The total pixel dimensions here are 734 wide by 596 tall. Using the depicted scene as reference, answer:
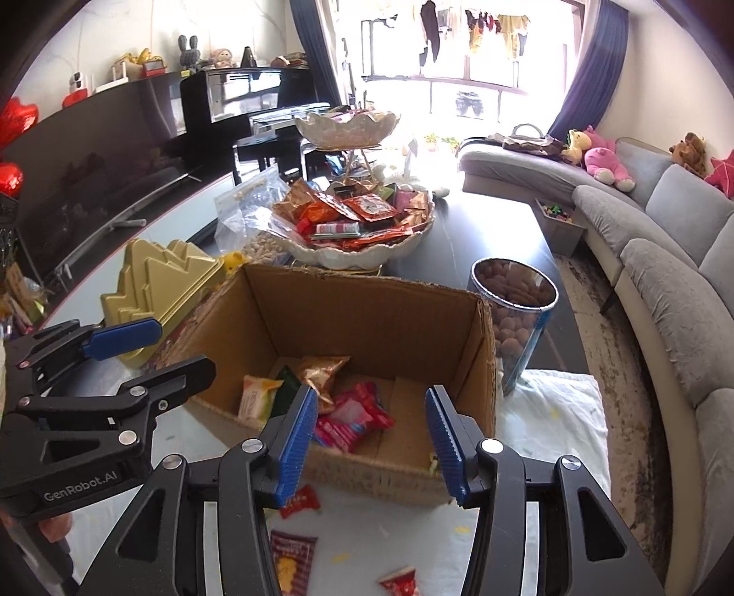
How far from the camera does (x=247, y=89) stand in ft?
4.863

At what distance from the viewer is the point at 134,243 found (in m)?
0.246

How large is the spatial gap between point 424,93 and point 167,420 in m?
4.274

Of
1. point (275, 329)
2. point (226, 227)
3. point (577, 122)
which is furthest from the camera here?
point (577, 122)

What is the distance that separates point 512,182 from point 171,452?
1833 mm

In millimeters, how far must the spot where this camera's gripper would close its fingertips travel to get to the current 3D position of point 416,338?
141

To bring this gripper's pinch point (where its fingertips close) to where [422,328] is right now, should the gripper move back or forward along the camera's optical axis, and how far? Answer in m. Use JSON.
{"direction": "forward", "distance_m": 0.123}

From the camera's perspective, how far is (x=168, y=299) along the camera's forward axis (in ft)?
0.937

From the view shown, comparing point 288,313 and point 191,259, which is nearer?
point 288,313

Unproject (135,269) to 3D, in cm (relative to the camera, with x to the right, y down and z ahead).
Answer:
(-28.5, -5.6, 25.1)

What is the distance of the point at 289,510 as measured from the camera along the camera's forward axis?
216 millimetres

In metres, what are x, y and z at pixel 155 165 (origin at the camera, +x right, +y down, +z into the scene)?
(-2.761, -1.920, 2.437)

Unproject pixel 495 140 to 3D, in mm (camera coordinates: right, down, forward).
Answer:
(860, -1214, 1540)

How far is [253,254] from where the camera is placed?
0.463 m

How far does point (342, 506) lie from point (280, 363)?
190mm

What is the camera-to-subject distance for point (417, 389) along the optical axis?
0.308m

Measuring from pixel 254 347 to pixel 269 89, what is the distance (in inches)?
92.44

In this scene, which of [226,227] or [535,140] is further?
[535,140]

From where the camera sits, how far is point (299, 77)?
177.3 centimetres

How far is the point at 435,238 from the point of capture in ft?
1.920

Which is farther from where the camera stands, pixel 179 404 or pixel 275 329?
pixel 275 329

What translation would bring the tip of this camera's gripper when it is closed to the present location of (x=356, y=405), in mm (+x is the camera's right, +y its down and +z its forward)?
(-16, 54, 148)

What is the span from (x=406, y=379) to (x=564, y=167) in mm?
1872

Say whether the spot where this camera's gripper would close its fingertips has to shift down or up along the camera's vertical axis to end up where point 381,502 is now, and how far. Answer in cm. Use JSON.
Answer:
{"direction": "down", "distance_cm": 14.2}

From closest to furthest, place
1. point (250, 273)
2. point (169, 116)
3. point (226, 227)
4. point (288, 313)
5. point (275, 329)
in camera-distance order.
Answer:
point (250, 273) → point (288, 313) → point (275, 329) → point (226, 227) → point (169, 116)

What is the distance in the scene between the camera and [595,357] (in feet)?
2.598

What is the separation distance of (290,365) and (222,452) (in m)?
0.138
